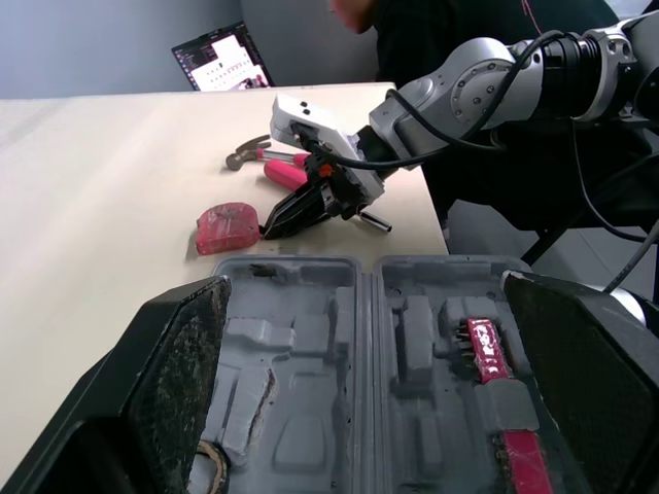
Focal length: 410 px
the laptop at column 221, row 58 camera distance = 99.4 centimetres
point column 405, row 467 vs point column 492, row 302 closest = point column 405, row 467
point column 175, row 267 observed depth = 35.2 centimetres
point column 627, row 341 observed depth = 6.3 centimetres
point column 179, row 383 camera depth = 6.9 centimetres
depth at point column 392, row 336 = 26.5 centimetres
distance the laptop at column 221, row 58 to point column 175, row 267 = 82.2 centimetres
